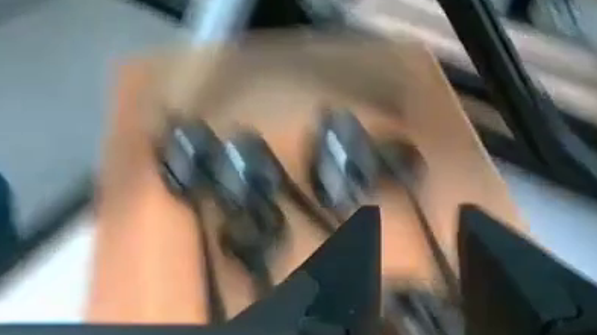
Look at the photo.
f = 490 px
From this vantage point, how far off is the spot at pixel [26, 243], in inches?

Roughly 11.3 inches.

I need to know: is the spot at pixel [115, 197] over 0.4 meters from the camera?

no

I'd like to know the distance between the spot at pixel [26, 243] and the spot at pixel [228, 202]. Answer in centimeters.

~10.9 centimeters

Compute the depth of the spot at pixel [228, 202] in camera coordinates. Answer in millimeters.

The depth is 281 millimeters.

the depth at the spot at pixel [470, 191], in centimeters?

It's roughly 25.9 centimeters from the lens.

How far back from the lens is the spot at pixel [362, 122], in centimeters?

32.5 centimeters from the camera.

